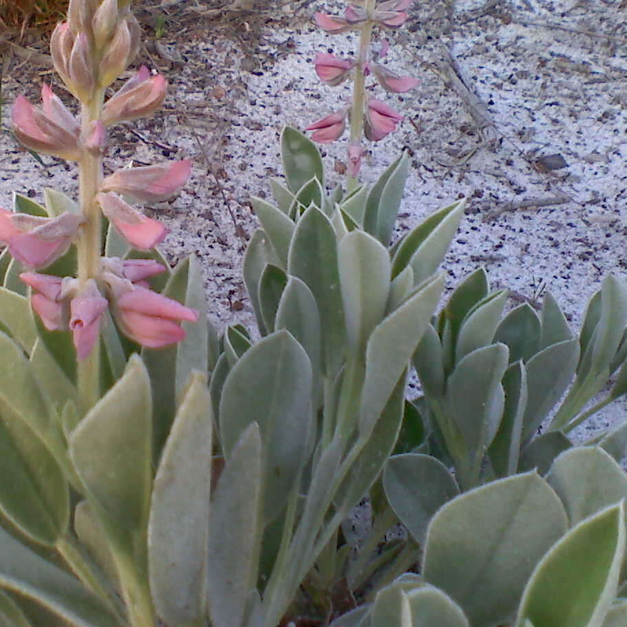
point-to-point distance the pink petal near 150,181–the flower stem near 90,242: 1.0 inches
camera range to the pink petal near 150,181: 14.4 inches
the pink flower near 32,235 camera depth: 14.2 inches
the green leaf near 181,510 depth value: 13.5 inches
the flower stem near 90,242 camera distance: 14.8 inches
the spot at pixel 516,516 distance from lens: 15.0 inches
